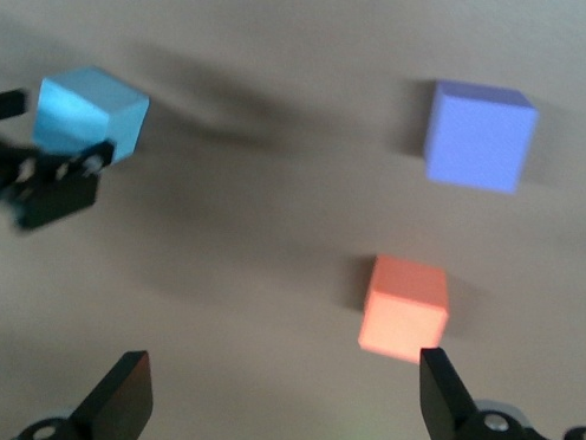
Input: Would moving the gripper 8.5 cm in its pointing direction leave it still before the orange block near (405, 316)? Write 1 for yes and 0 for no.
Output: 1
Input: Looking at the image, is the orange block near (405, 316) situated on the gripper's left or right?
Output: Hmm, right.
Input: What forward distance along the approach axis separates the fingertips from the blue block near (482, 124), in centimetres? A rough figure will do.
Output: 15 cm or so.
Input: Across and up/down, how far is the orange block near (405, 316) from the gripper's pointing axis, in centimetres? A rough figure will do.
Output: Shift 9 cm to the right and 7 cm down.
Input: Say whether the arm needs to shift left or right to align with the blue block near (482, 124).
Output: Right!
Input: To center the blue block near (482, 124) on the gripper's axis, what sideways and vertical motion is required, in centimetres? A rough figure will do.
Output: To center the blue block near (482, 124) on the tool axis, the gripper moves 12 cm to the right and 9 cm up.
